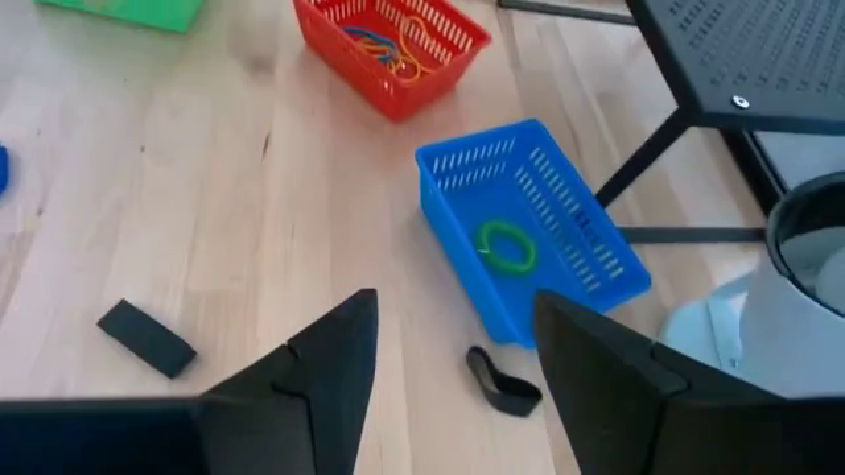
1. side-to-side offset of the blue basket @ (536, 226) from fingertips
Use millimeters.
right by 86
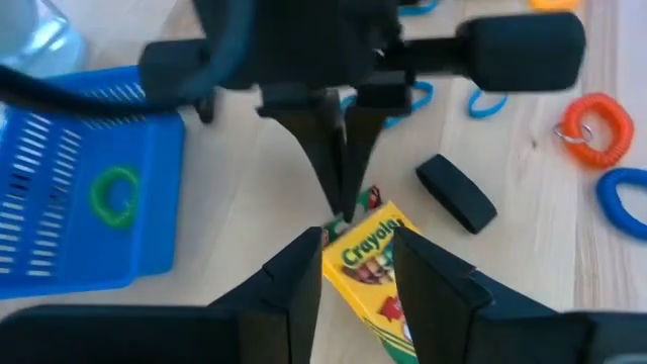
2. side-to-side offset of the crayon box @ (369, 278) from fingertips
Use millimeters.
right by 12
